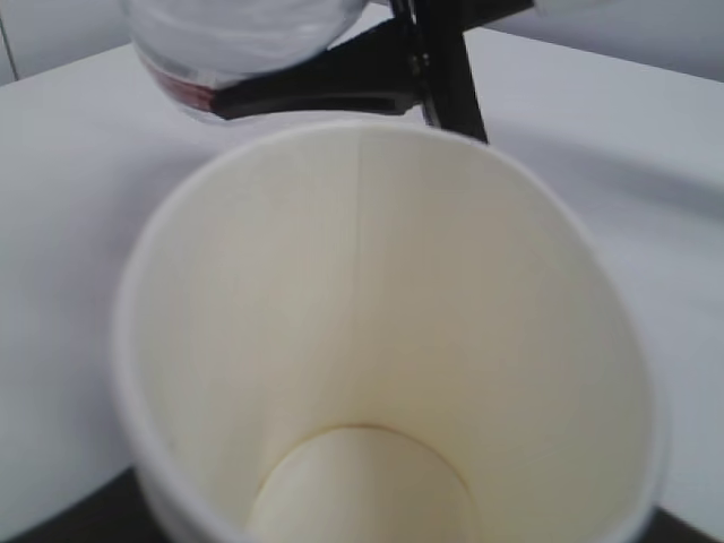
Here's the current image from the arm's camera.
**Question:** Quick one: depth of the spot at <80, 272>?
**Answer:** Maybe 24.4 cm.

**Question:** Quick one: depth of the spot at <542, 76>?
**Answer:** Maybe 51.5 cm.

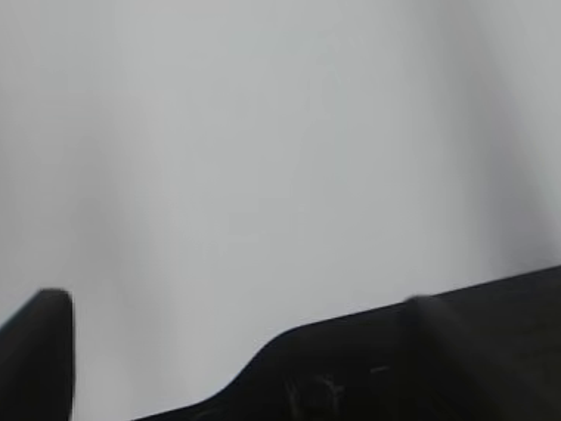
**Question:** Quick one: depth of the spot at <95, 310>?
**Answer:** Maybe 36.7 cm.

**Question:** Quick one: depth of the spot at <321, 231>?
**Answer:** Maybe 40.2 cm.

